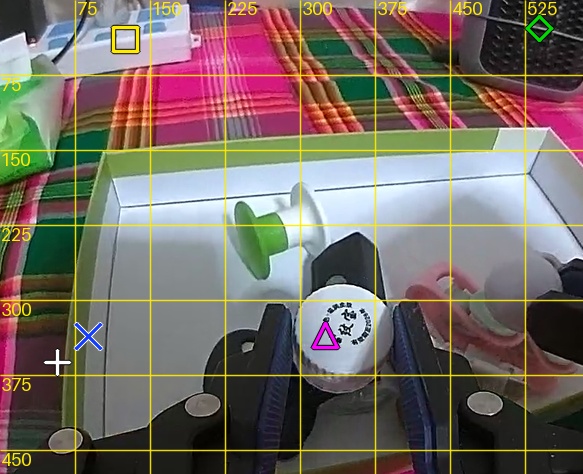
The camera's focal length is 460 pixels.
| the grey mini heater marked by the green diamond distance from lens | 28.4 centimeters |
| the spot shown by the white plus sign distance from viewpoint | 16.6 centimeters |
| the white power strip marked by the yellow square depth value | 32.1 centimeters |
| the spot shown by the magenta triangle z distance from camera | 11.7 centimeters |
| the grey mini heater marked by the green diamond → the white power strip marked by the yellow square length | 32.2 centimeters |
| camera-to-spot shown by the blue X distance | 15.4 centimeters |
